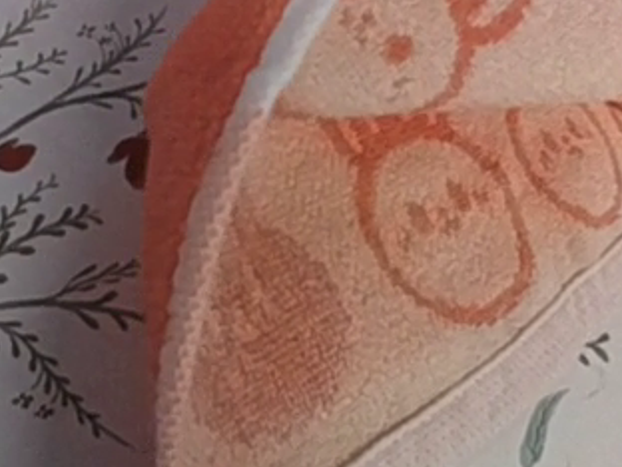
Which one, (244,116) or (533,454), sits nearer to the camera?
(244,116)

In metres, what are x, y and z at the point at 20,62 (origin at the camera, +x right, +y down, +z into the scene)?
(-0.055, -0.033, 0.118)

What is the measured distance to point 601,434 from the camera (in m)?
0.15

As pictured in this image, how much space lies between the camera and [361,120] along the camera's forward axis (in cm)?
14.5

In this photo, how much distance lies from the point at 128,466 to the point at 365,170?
2.98 inches

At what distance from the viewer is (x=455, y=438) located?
0.428 feet

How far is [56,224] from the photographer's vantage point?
0.11 m

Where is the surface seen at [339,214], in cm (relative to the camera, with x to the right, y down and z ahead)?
(0.6, -0.4, 13.3)

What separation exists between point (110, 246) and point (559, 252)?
109 millimetres

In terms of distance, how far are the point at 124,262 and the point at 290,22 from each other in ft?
0.17

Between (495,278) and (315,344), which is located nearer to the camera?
(315,344)

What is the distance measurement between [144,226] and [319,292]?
0.04 metres

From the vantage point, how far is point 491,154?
163 mm

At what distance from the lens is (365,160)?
0.14 metres

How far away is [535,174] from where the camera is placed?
0.17m

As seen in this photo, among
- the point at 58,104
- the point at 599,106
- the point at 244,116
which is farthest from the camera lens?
the point at 599,106

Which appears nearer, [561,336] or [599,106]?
[561,336]

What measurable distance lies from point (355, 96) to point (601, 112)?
0.12m

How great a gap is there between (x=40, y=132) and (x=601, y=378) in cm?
14.2

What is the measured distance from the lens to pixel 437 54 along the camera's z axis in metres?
0.12

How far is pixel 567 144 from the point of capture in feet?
0.60

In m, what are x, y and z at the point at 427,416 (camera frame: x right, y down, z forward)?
(0.023, 0.035, 0.128)

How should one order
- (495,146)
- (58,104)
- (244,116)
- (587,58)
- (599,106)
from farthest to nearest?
1. (599,106)
2. (495,146)
3. (587,58)
4. (58,104)
5. (244,116)
